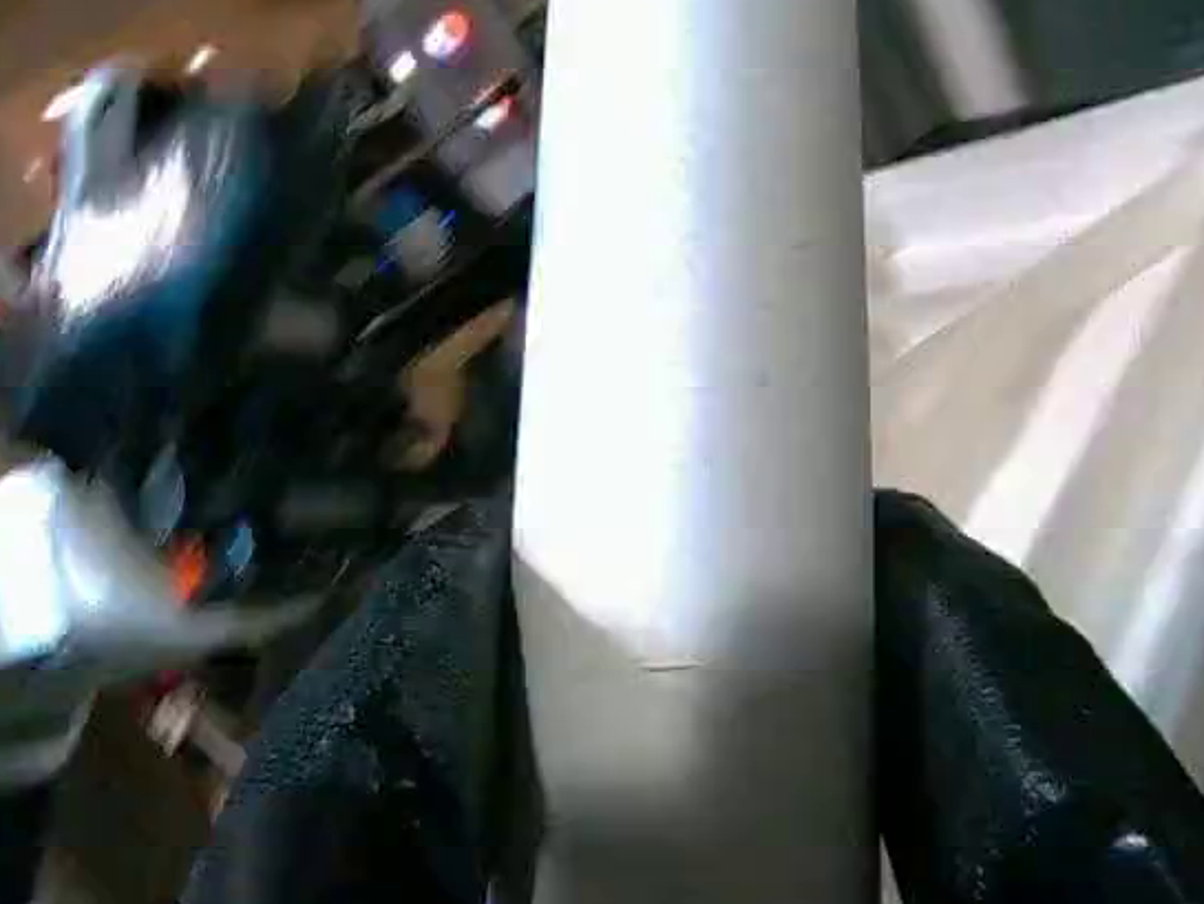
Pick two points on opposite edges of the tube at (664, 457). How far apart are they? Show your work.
Physical size ~ 3.6 cm
Endpoints: (520, 460), (867, 455)
Apparent size = sqrt((867 - 520)**2 + (460 - 455)**2) = 347 px
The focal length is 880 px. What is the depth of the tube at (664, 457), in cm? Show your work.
Distance from the camera = focal length * physical size / apparent size = 880 * 3.6 / 347 = 9.1 cm
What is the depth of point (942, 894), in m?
0.07
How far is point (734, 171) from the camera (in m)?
0.09
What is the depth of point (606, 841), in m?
0.08
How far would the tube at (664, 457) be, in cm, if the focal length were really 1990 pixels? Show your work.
Distance from the camera = focal length * physical size / apparent size = 1990 * 3.6 / 347 = 20.6 cm
